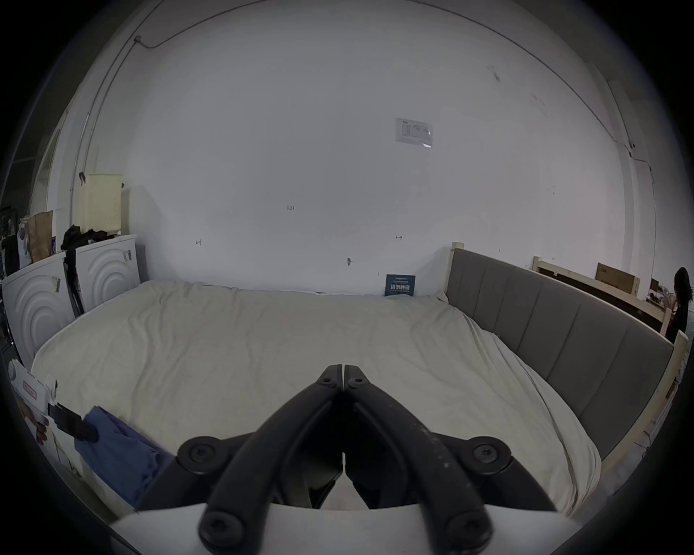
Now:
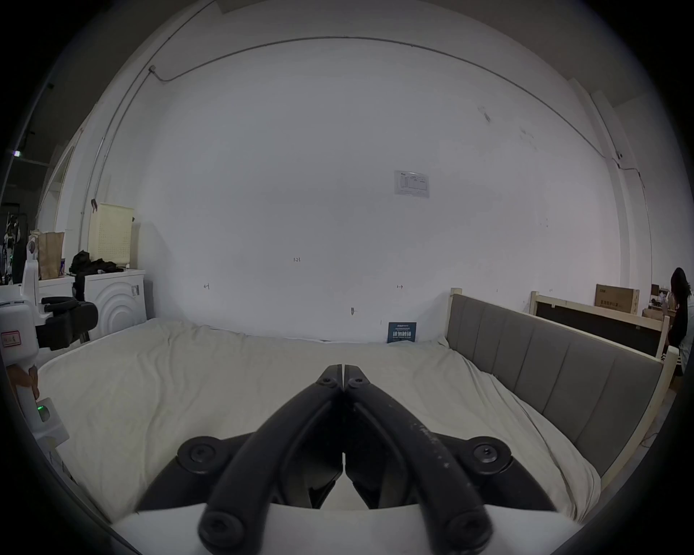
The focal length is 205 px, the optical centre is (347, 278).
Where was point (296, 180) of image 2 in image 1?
[290, 127]
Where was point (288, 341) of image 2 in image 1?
[282, 293]
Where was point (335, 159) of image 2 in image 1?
[333, 105]
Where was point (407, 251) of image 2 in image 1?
[407, 201]
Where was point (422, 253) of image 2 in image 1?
[423, 204]
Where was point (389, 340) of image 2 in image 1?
[387, 293]
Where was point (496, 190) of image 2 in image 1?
[503, 148]
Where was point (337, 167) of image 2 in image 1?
[334, 113]
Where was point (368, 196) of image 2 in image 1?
[367, 142]
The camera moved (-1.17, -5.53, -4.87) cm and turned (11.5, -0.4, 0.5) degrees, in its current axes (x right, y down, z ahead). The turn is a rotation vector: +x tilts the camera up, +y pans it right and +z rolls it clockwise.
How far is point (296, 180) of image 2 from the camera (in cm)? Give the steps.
Same point in image 1: (290, 127)
Lens distortion: too large to triangulate
Depth by eye ≈ 114.1 cm
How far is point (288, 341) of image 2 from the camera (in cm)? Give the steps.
Same point in image 1: (282, 293)
Lens distortion: small
Without the rotation = (282, 293) rotated by (-11.5, 0.4, -0.5) degrees = (282, 336)
Disparity in x = 282 − 288 = -6 px, too small to triangulate
Depth by eye ≈ 109.1 cm
